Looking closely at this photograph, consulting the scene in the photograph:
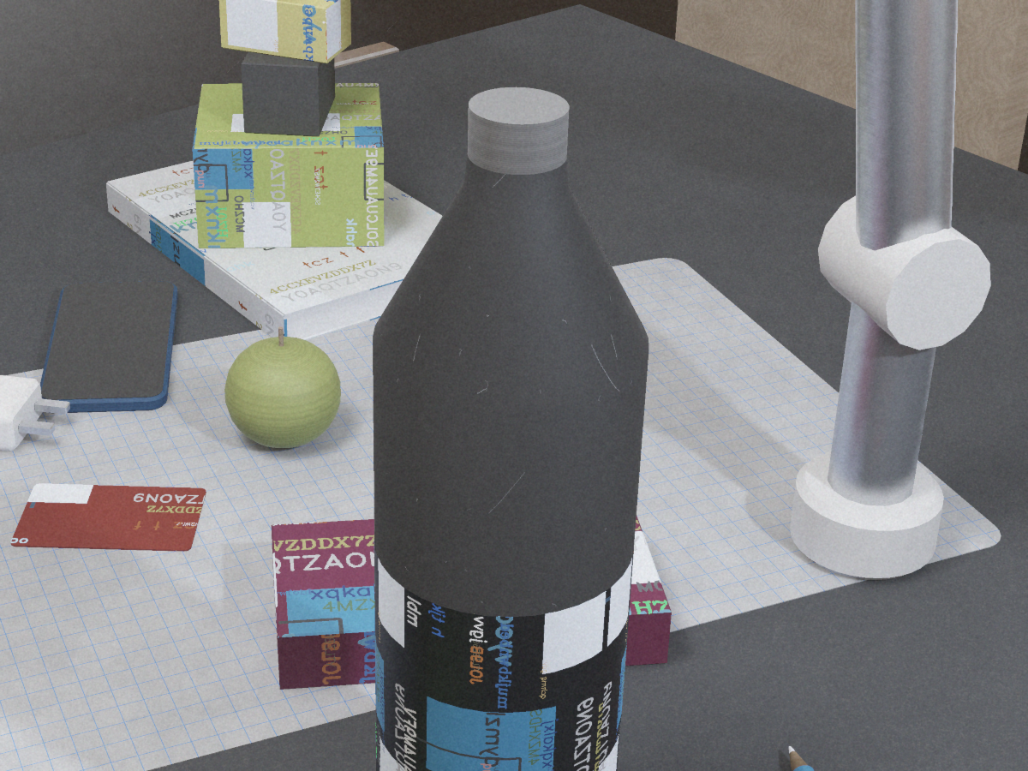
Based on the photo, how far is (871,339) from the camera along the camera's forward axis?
0.830m

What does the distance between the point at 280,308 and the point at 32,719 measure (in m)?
0.341

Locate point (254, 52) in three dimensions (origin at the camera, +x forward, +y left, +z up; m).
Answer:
(1.097, 0.154, 0.197)

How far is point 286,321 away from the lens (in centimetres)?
105.0

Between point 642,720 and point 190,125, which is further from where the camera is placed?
point 190,125

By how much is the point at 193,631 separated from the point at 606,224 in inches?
19.21

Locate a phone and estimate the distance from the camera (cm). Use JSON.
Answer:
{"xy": [111, 346], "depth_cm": 103.5}

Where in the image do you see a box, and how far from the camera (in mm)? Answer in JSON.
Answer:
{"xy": [286, 94], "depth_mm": 1090}

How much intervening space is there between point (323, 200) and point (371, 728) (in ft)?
1.384

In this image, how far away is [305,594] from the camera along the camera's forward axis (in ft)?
2.640

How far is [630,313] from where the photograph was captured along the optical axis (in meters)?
0.580

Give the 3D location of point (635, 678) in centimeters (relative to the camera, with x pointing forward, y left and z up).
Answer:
(80.9, -5.3, -12.8)

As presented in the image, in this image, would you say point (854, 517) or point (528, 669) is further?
point (854, 517)

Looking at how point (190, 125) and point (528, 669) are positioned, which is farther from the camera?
point (190, 125)

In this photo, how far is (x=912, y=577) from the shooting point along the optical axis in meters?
0.881

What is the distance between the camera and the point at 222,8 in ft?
3.571

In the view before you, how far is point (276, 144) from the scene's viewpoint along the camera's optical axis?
1.091m

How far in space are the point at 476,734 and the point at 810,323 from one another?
0.546 meters

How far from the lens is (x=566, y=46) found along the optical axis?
1510 mm
